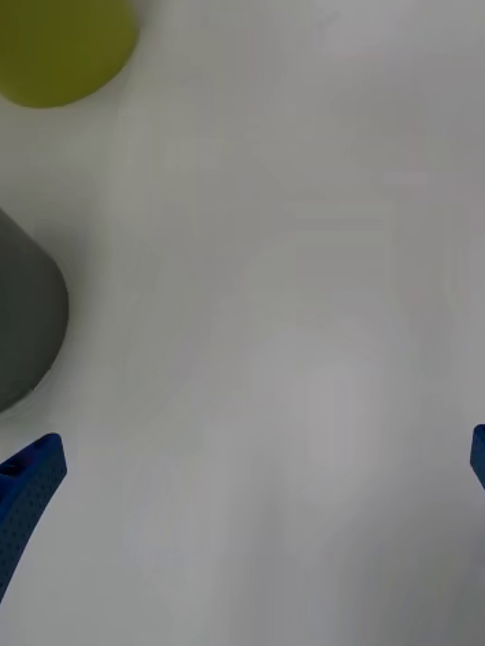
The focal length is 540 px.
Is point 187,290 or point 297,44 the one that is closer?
point 187,290

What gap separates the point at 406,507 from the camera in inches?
13.29

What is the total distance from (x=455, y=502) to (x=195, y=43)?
44.0cm

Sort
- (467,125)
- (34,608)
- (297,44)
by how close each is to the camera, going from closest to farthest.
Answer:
(34,608), (467,125), (297,44)

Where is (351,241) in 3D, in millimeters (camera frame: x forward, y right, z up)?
(396, 82, 61)

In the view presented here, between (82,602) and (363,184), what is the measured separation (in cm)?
35.4

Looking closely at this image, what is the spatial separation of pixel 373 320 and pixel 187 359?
0.450 ft

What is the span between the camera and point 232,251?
0.416 metres

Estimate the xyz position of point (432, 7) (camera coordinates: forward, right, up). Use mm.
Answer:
(443, 165, 275)

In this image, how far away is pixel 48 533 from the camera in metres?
0.384

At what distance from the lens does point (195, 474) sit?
0.373 metres

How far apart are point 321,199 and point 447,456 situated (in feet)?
0.681

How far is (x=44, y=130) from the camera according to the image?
1.623 feet

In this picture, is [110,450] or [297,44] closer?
[110,450]

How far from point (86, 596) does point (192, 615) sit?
0.073 metres

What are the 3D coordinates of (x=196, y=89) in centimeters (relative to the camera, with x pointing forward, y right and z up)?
(47.0, -4.1, 20.8)

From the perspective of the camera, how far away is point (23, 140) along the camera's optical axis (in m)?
0.497

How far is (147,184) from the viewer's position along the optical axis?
1.482 feet

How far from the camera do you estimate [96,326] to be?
0.422 metres

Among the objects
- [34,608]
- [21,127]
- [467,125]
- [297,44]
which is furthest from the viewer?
[21,127]

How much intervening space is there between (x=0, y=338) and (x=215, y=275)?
154 mm

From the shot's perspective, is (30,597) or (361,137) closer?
(30,597)

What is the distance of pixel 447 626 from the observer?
0.315 m
